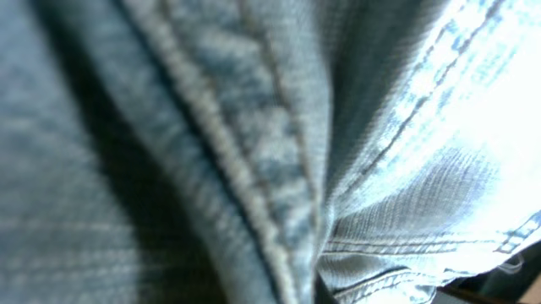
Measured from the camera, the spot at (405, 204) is 12.6 centimetres away.
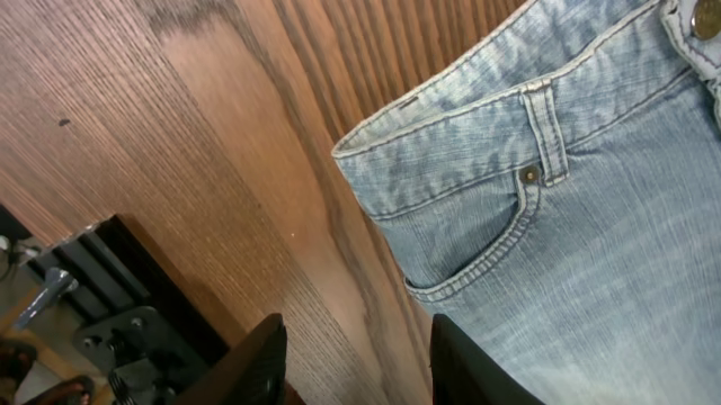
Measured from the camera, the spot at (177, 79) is 18.3 centimetres away.
